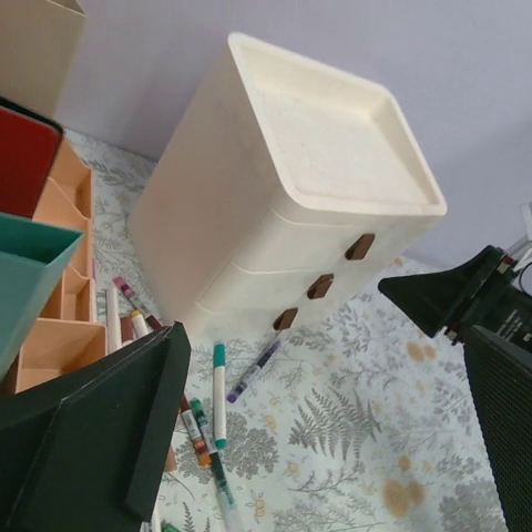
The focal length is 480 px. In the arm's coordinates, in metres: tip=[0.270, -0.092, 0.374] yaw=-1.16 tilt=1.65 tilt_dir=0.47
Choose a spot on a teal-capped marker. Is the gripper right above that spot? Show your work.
Teal-capped marker: at (218, 348)
Where the gripper would land: below the picture
Gap right in the picture ≈ 0.098 m
Gap up in the picture ≈ 0.247 m
Picture right, in the arm's axes = (cos(yaw), sin(yaw)) = (cos(-1.16), sin(-1.16)) = (0.399, -0.917)
Picture up, in the arm's axes = (-sin(yaw), cos(yaw)) = (0.917, 0.399)
Move = gap right × picture right + gap up × picture up = 0.098 × (0.399, -0.917) + 0.247 × (0.917, 0.399) = (0.266, 0.009) m
New position = tip + move = (0.270, -0.092) + (0.266, 0.009) = (0.536, -0.083) m
Distance to move = √(0.266² + 0.009²) = 0.266 m
Lined up (within 0.02 m)? 0.266 ≥ 0.02, so no
